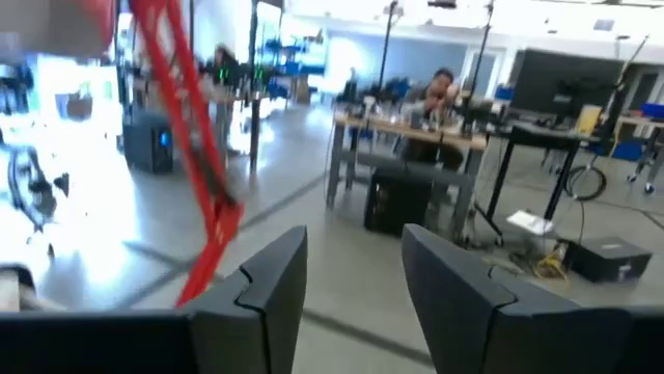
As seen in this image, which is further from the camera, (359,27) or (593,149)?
(359,27)

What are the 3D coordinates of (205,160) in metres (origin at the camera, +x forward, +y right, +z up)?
(0.317, -0.117, 0.022)

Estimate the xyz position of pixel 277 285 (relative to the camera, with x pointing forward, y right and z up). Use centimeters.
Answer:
(6.8, -1.1, -2.0)

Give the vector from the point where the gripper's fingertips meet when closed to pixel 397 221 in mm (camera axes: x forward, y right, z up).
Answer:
(2533, 519, -278)

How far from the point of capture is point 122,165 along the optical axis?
346.5 cm

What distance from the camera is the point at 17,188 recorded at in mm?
1918

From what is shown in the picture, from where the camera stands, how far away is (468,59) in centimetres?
387.6

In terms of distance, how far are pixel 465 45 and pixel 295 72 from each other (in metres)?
2.157

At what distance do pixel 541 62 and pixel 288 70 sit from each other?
3.122 meters

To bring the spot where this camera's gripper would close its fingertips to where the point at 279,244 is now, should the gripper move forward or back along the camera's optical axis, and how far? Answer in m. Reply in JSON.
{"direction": "back", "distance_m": 0.020}

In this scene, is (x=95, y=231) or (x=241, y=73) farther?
(x=241, y=73)

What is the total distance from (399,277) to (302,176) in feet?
6.109

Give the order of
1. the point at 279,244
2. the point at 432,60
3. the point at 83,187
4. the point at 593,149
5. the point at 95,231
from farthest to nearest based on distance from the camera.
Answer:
the point at 432,60 → the point at 83,187 → the point at 593,149 → the point at 95,231 → the point at 279,244

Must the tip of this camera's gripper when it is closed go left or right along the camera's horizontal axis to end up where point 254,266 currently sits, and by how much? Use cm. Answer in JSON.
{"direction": "left", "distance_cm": 2.7}

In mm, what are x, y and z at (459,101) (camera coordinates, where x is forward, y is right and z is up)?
(2900, 1112, 711)

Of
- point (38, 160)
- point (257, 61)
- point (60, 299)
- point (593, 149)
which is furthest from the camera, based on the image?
point (257, 61)

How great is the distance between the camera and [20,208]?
6.306 ft

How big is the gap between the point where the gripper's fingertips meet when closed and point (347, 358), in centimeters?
163.7

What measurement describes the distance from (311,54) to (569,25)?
2.832 metres

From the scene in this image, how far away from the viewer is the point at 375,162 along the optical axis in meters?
2.781

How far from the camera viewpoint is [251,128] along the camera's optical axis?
3.641 meters

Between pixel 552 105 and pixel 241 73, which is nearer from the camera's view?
pixel 552 105

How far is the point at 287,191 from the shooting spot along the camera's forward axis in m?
3.290

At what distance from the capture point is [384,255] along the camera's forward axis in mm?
2413

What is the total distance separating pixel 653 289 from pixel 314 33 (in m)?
4.175

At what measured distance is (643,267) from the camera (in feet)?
8.170

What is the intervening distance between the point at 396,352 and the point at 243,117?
3039 millimetres
